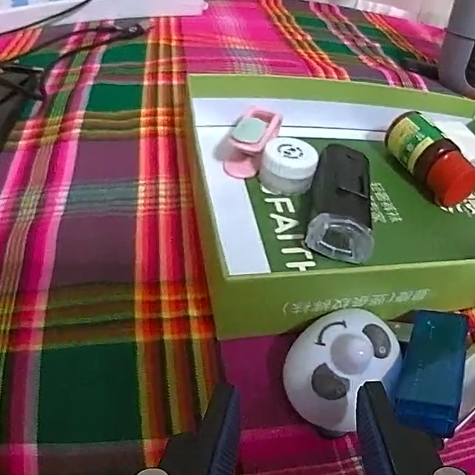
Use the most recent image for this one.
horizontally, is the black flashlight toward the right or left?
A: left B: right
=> B
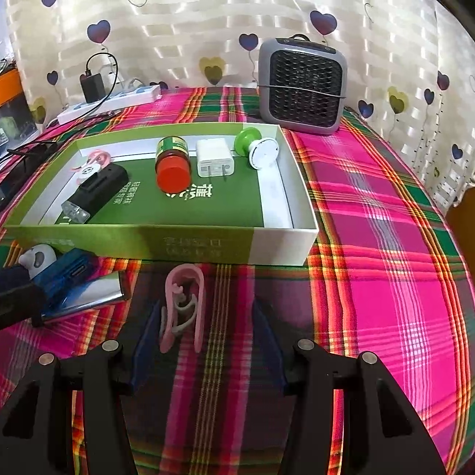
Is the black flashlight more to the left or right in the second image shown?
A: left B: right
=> A
